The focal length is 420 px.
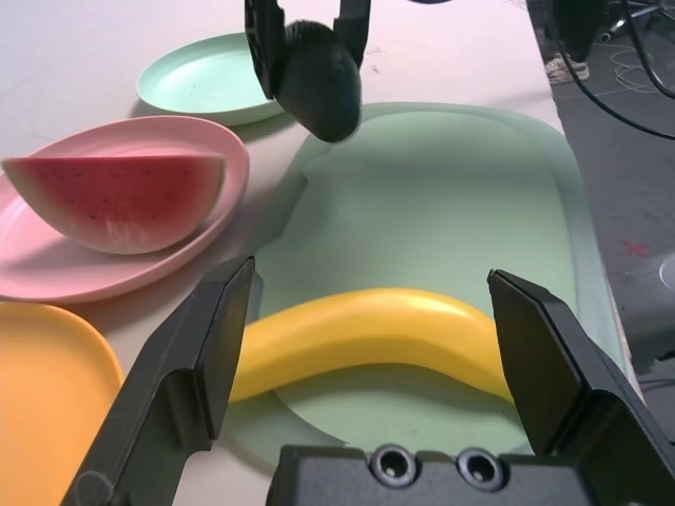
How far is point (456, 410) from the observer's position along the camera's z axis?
19.0 cm

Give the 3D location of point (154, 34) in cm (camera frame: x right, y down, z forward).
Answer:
(-24.6, -30.0, 56.0)

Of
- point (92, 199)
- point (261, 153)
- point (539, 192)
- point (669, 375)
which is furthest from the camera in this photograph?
point (669, 375)

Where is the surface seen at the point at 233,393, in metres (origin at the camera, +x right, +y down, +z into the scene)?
(-0.046, 0.063, 0.187)

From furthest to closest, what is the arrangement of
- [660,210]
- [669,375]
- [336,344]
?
[660,210] > [669,375] > [336,344]

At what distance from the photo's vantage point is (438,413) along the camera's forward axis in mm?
190

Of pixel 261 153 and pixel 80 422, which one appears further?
pixel 261 153

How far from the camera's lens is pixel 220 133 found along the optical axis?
1.121 ft

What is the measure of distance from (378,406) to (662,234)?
143.1 centimetres

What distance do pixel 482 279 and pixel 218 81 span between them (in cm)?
35.4

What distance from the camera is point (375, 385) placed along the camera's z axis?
20.2cm

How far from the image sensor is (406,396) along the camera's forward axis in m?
0.197

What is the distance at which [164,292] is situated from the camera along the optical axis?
26.0 centimetres

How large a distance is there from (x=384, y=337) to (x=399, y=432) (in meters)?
0.043

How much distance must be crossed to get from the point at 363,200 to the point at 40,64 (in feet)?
1.605

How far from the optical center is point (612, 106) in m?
1.732

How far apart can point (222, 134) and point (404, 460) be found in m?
0.326

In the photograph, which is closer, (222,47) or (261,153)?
(261,153)

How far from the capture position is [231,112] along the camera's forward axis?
1.193 feet

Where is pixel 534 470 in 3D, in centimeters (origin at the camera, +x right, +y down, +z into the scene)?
(2.9, 3.1, 6.0)

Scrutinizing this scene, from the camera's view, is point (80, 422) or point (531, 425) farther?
point (80, 422)

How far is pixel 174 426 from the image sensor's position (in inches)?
3.14

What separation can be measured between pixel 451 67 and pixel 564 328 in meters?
0.424
